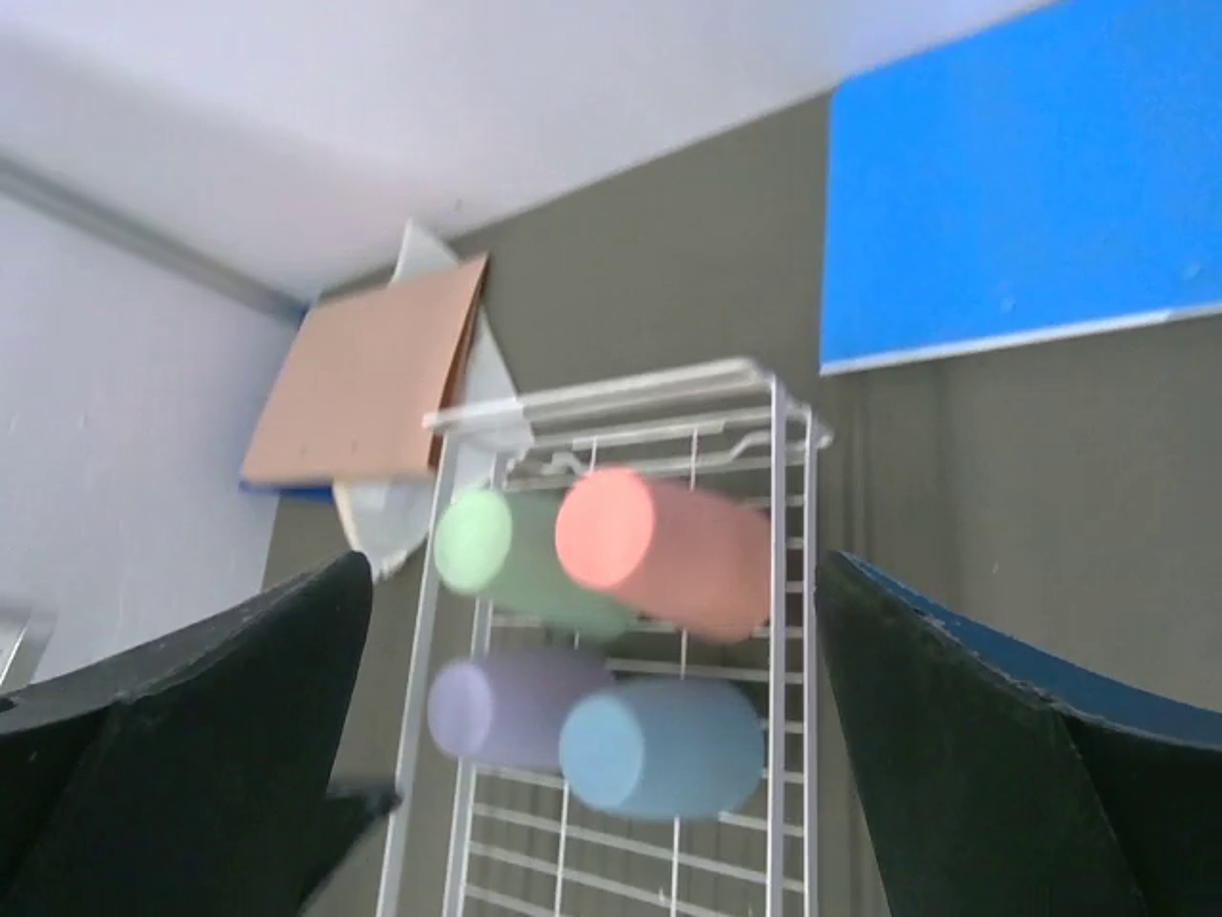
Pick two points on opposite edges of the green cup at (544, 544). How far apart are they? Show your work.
Real size ≈ 6.6 cm
Opposite edges: (520, 613), (559, 505)
Apparent size = √((559 − 520)² + (613 − 505)²) = 115 px
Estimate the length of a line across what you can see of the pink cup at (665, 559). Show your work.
Real size ≈ 6.9 cm
Opposite edges: (644, 612), (694, 489)
Apparent size = √((694 − 644)² + (612 − 489)²) = 133 px
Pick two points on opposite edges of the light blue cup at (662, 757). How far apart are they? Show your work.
Real size ≈ 6.7 cm
Opposite edges: (662, 679), (662, 818)
Apparent size = 818 − 679 = 139 px
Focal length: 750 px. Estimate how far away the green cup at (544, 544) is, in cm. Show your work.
Depth = focal length × real size / apparent size = 750 × 6.6 / 115 = 43.0 cm
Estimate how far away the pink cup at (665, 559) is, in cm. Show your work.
Depth = focal length × real size / apparent size = 750 × 6.9 / 133 = 38.9 cm
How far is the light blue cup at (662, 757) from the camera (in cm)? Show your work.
Depth = focal length × real size / apparent size = 750 × 6.7 / 139 = 36.2 cm
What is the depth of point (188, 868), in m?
0.08
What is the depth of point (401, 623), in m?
0.69
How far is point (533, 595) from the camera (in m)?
0.42
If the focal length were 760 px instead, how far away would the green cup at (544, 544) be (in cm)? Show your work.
Depth = focal length × real size / apparent size = 760 × 6.6 / 115 = 43.6 cm
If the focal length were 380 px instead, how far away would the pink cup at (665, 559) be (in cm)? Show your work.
Depth = focal length × real size / apparent size = 380 × 6.9 / 133 = 19.7 cm
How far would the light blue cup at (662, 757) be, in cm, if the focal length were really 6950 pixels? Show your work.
Depth = focal length × real size / apparent size = 6950 × 6.7 / 139 = 335.0 cm
